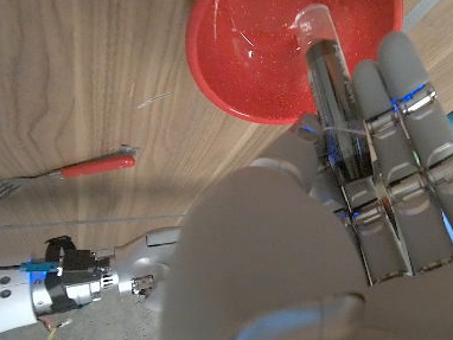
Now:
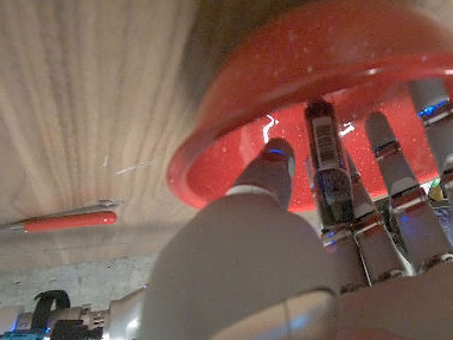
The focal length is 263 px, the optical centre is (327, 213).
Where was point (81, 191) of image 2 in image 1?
[109, 130]
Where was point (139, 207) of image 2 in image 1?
[151, 158]
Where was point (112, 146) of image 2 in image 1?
[138, 72]
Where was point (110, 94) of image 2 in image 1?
[143, 15]
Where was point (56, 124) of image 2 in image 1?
[104, 45]
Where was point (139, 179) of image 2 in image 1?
[154, 117]
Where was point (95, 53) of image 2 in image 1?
out of view
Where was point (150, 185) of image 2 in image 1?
[162, 126]
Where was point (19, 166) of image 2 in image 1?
[71, 92]
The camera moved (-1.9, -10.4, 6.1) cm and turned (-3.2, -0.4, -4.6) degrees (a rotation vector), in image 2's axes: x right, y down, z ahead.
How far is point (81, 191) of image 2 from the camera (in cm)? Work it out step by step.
Same point in image 1: (109, 130)
Lens distortion: small, but non-square pixels can throw off triangulation
Estimated depth ~ 22.7 cm
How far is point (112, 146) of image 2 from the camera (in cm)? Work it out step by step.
Same point in image 1: (138, 72)
Lens distortion: small, but non-square pixels can throw off triangulation
Estimated depth ~ 17.1 cm
